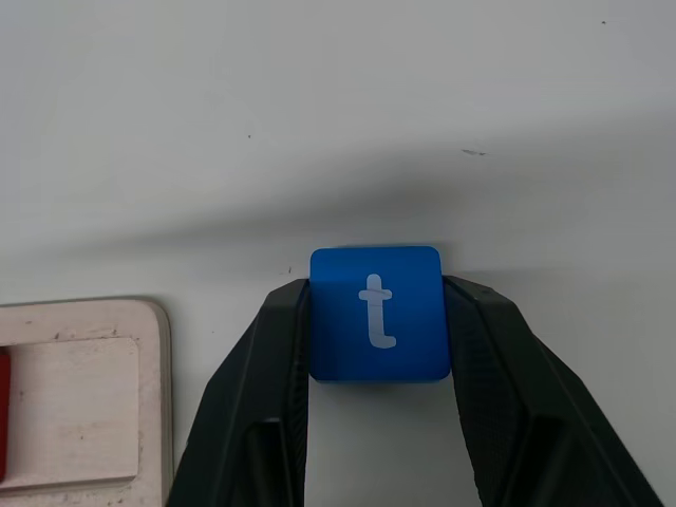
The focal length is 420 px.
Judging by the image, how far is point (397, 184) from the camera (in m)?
0.117

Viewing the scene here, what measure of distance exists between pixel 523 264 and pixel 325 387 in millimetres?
61

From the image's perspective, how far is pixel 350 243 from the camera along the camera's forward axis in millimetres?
113

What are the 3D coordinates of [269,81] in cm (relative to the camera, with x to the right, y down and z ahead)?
(-1.8, -5.0, 12.2)

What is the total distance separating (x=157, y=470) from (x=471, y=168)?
11.3 cm

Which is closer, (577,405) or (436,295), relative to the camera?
(577,405)

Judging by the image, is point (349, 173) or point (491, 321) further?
point (349, 173)

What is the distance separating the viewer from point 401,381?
0.090m

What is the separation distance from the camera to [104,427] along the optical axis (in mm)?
103

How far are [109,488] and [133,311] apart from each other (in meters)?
0.042

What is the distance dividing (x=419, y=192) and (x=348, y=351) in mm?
50

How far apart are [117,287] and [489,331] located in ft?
0.304

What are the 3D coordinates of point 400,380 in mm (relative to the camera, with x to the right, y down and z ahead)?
(15, 27, 89)

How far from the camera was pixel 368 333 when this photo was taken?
0.091 metres

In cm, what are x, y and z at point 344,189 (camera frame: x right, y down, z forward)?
(0.4, -1.7, 11.7)

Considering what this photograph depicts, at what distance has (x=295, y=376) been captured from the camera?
0.217ft

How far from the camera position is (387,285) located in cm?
9.4

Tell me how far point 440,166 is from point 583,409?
0.245 feet

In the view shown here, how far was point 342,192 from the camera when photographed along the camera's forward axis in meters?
0.116

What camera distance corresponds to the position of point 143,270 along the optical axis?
11.1 centimetres

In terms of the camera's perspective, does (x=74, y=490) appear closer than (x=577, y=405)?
No
